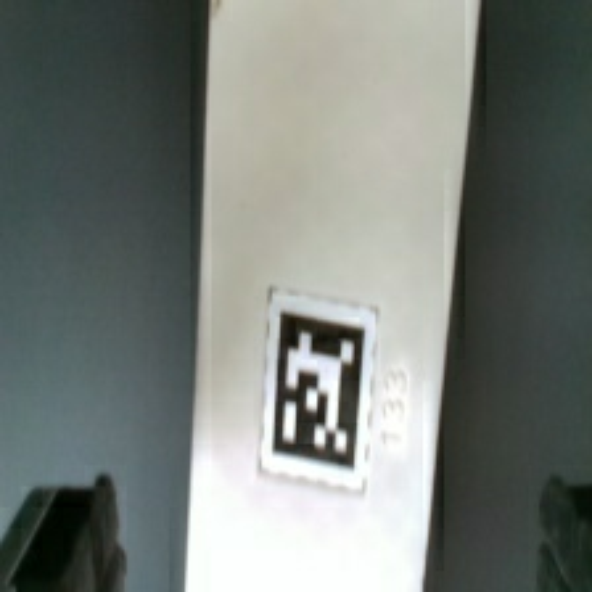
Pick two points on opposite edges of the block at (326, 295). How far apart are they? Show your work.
Actual span ≈ 6.0 cm
Edges: (200, 290), (451, 301)
Apparent span = √((451 - 200)² + (301 - 290)²) = 251 px
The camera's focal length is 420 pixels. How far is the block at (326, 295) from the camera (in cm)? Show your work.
Distance = focal length · actual span / apparent span = 420 · 6.0 / 251 = 10.0 cm
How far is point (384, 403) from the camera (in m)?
0.102
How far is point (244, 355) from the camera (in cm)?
10.1
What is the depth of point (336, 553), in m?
0.105
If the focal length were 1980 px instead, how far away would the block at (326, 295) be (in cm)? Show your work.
Distance = focal length · actual span / apparent span = 1980 · 6.0 / 251 = 47.3 cm
